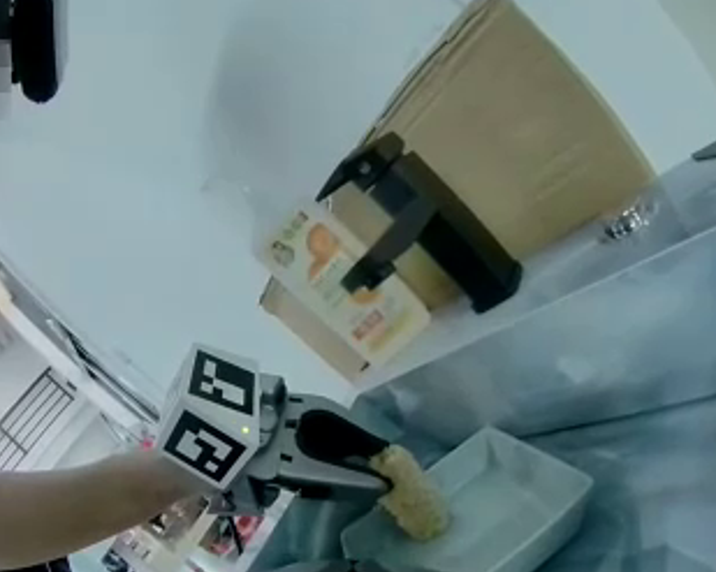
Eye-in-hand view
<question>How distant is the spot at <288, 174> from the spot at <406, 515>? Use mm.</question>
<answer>approx 462 mm</answer>
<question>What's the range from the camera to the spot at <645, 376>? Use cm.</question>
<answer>Roughly 21.4 cm from the viewpoint.</answer>
